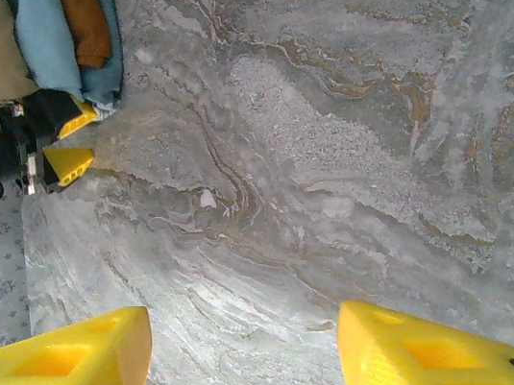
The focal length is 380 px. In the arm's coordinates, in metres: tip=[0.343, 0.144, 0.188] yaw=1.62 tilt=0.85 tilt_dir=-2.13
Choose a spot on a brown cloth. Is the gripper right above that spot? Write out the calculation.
Brown cloth: at (85, 7)
Going straight down, the gripper lands at: (441, 236)
Gap right in the image ≈ -0.335 m
Gap up in the image ≈ 0.228 m
Image right, in the arm's axes = (cos(yaw), sin(yaw)) = (cos(1.62), sin(1.62)) = (-0.049, 0.999)
Image up, in the arm's axes = (-sin(yaw), cos(yaw)) = (-0.999, -0.049)
Move = gap right · image right + gap up · image up = -0.335 · (-0.049, 0.999) + 0.228 · (-0.999, -0.049) = (-0.211, -0.346) m
Target = tip + move = (0.343, 0.144) + (-0.211, -0.346) = (0.132, -0.202) m
Distance to move = √((-0.211)² + (-0.346)²) = 0.405 m
Lined up (within 0.02 m)? 0.405 ≥ 0.02, so no
